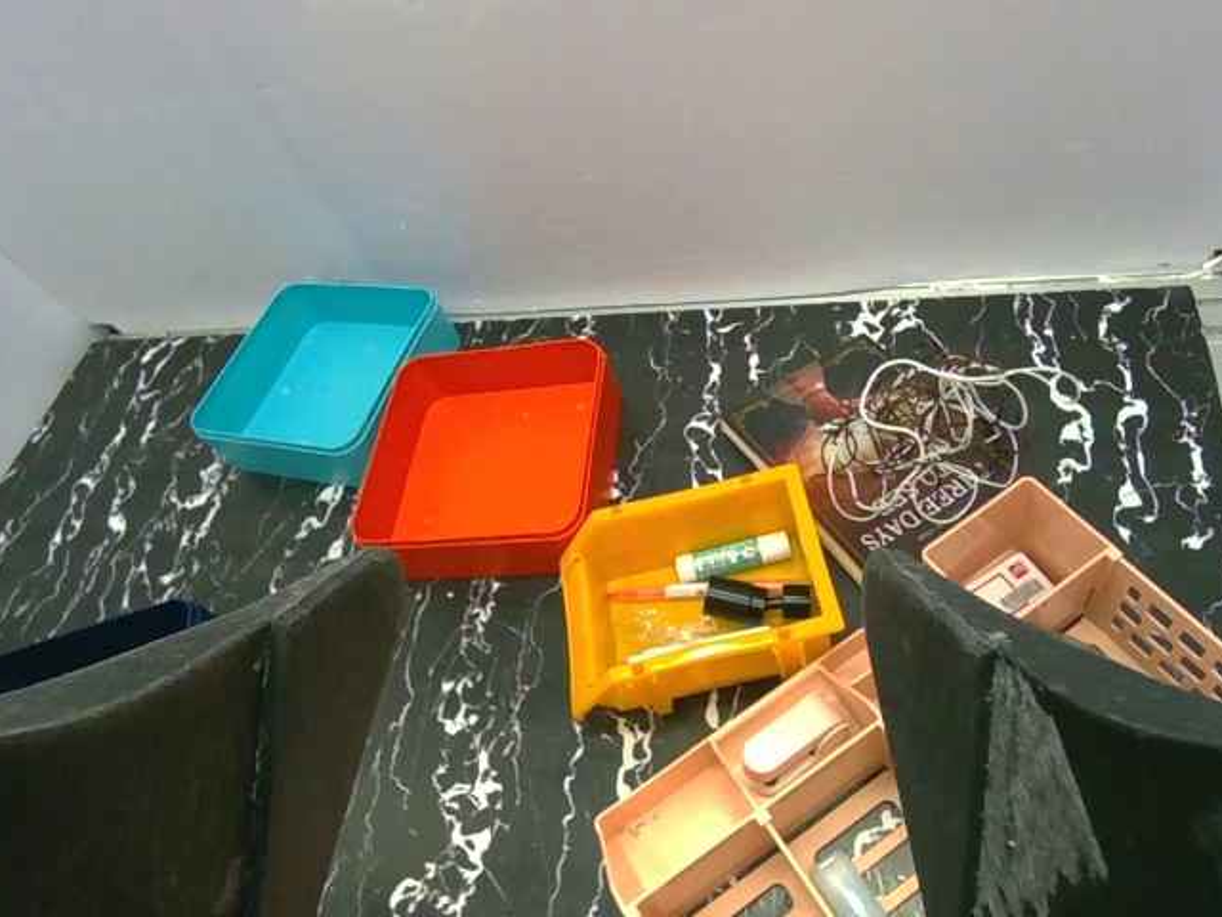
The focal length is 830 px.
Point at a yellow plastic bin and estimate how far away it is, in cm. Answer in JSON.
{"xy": [594, 633], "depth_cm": 55.8}
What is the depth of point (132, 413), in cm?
84.3
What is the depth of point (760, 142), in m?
0.636
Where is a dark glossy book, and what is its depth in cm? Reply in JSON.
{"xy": [778, 405], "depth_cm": 65.7}
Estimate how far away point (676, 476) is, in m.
0.655
